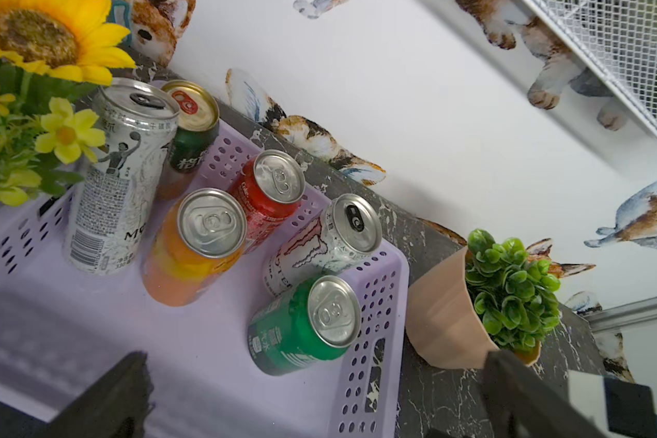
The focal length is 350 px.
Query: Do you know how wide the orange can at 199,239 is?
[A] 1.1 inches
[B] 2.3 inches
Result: [B]
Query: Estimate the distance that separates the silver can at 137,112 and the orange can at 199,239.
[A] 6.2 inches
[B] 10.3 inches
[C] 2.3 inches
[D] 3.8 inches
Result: [D]
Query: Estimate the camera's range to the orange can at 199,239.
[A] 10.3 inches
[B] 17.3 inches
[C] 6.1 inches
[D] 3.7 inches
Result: [A]
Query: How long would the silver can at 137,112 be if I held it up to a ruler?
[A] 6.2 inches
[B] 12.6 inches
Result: [A]
